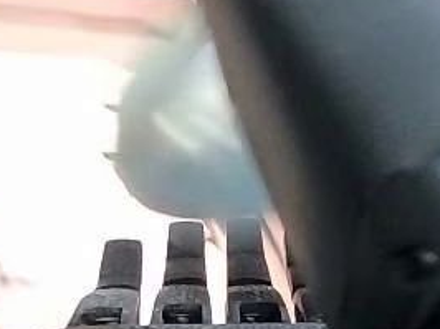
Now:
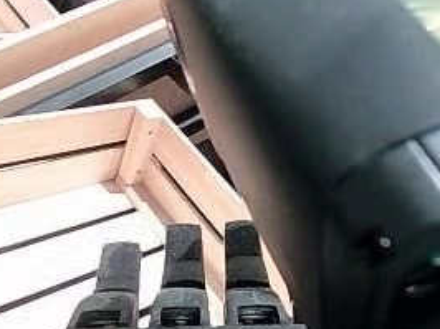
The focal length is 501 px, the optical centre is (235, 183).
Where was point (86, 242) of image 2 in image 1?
[109, 116]
